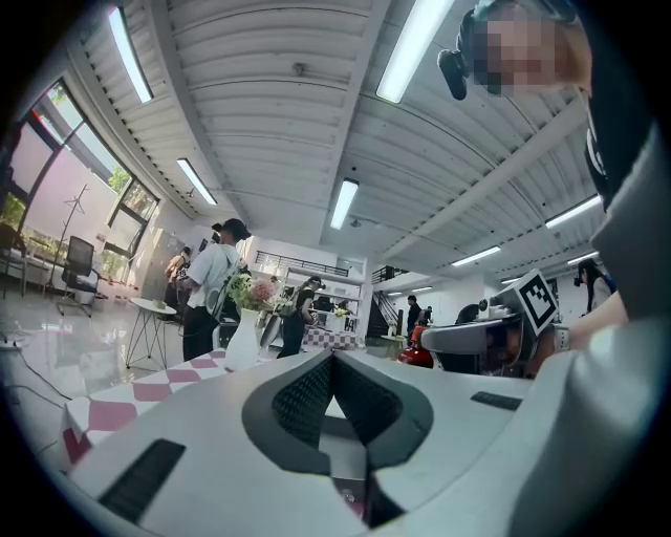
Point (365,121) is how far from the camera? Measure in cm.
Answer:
133.4 cm.
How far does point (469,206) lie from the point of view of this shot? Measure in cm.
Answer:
186.2 cm.
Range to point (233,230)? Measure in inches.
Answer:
44.2 in.
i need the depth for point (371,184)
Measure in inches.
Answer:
87.5 in.
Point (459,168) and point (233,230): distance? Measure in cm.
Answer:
267.0 cm.
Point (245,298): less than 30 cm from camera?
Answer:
No.
